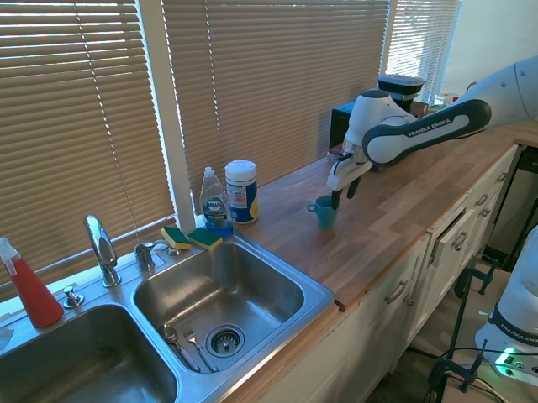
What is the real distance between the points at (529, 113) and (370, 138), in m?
0.29
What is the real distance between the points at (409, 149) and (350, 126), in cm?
19.4
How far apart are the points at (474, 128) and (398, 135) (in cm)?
14.0
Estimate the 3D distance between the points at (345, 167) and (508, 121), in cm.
35.5
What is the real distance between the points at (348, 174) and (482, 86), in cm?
36.3
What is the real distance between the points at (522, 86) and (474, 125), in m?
0.10
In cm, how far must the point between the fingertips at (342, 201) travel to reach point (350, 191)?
4.4
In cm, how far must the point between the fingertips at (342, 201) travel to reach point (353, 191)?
4.7
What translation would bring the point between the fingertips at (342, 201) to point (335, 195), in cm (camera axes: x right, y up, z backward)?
-3.4, 1.9, 6.9
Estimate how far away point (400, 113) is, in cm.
80.6
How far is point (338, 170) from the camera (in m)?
0.89
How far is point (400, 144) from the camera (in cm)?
73.0
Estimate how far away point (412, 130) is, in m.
0.71
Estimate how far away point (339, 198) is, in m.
0.98
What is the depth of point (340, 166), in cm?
88.5
